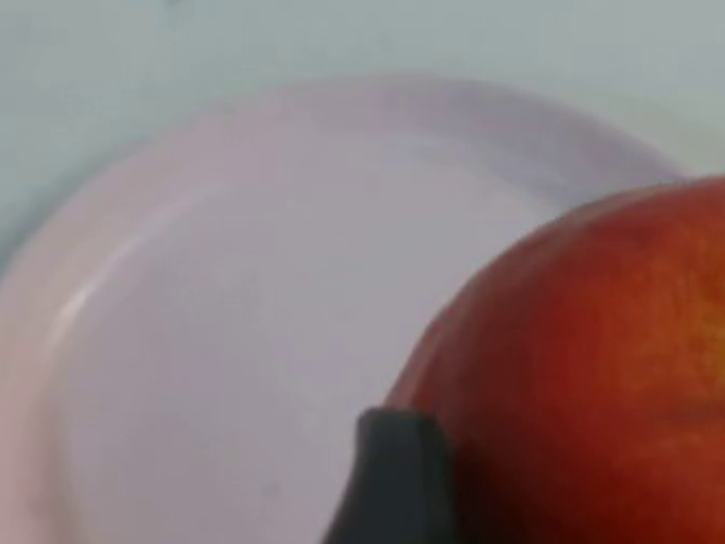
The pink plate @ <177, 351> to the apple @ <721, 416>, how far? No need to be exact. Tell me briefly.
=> Close to 23 cm.
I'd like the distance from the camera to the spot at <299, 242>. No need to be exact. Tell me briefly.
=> Roughly 33 cm from the viewpoint.
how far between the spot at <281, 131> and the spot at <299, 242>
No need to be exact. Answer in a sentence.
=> My estimate is 3 cm.
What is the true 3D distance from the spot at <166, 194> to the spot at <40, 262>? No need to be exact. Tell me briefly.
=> 4 cm
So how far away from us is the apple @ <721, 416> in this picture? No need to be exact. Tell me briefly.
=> Roughly 10 cm from the viewpoint.
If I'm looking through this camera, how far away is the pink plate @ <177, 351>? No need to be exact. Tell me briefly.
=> About 32 cm from the camera.
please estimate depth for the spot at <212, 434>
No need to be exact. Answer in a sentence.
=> It's 31 cm away.
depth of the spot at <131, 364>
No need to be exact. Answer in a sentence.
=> It's about 32 cm away.
